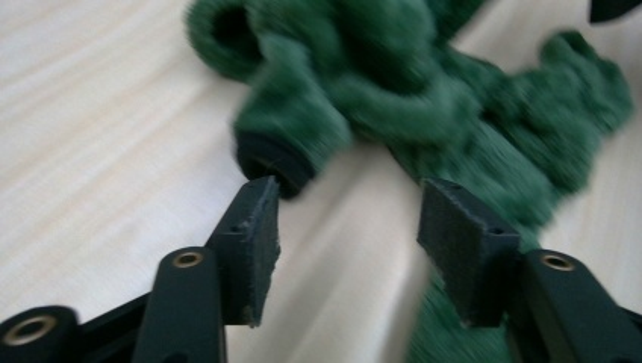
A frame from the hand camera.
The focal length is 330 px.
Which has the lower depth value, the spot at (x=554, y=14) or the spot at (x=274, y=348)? The spot at (x=274, y=348) sits closer.
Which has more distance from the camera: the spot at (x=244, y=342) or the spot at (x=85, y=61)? The farther one is the spot at (x=85, y=61).
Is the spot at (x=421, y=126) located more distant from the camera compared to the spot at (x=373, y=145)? nope
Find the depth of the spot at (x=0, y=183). Roughly 0.149 metres from the viewpoint.
